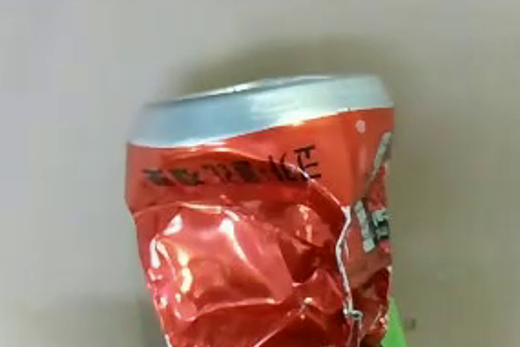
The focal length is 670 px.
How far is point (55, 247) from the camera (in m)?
0.154
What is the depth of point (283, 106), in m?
0.114
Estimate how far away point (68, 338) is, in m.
0.159
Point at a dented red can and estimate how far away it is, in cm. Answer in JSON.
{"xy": [256, 194], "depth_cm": 11.6}
